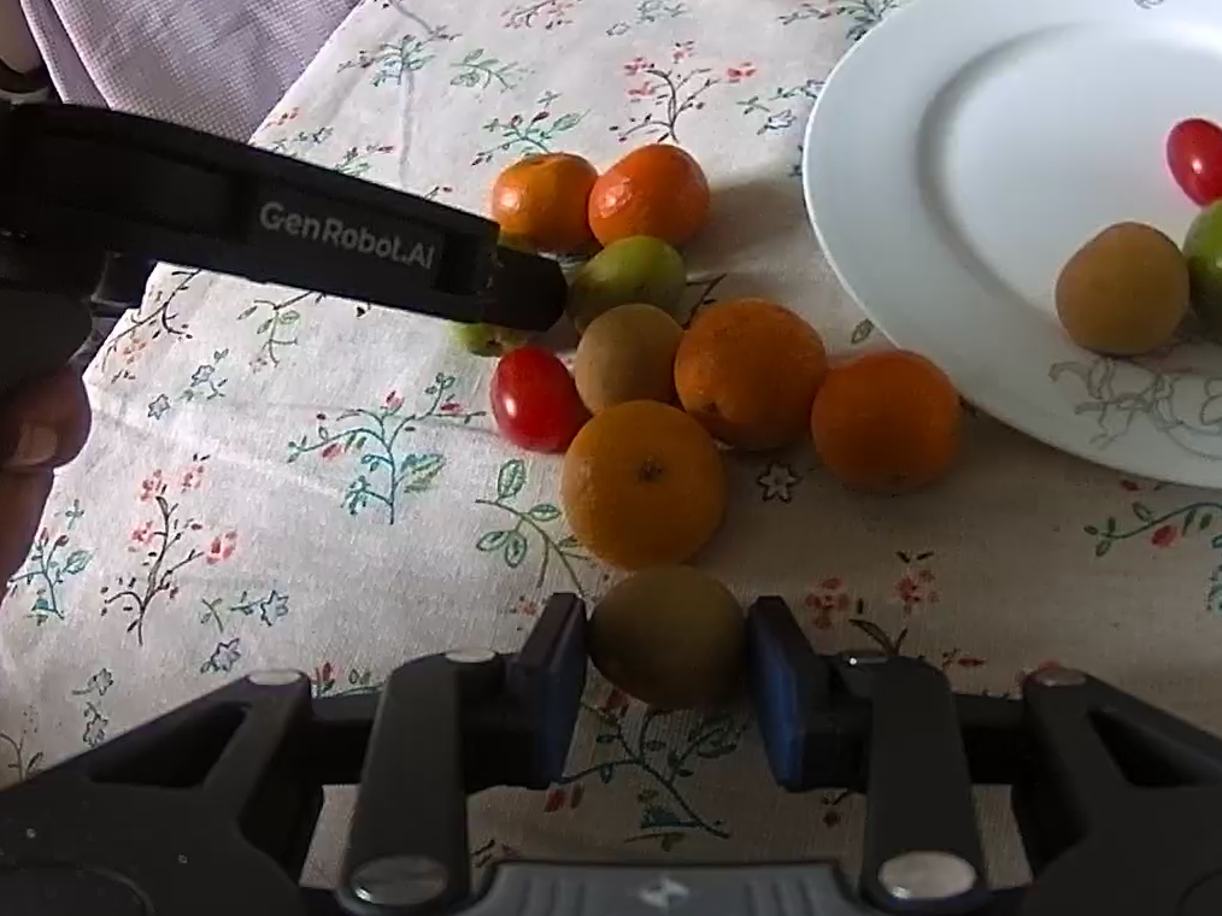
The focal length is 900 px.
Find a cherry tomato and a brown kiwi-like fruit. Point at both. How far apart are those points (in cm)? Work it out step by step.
Cherry tomato: at (536, 399), depth ≈ 20.6 cm
Brown kiwi-like fruit: at (670, 638), depth ≈ 13.3 cm
Offset in the image plane ≈ 4.7 cm
Depth offset = 20.6 − 13.3 = 7.3 cm
Straight-line distance = √(offset in the image plane² + depth offset²) = √(4.7² + 7.3²) = 8.7 cm
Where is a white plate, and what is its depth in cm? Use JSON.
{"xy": [915, 76], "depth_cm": 24.6}
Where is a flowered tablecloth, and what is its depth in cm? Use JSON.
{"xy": [1215, 621], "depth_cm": 14.6}
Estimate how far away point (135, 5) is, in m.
0.51
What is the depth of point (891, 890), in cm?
5.7
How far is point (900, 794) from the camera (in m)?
0.07
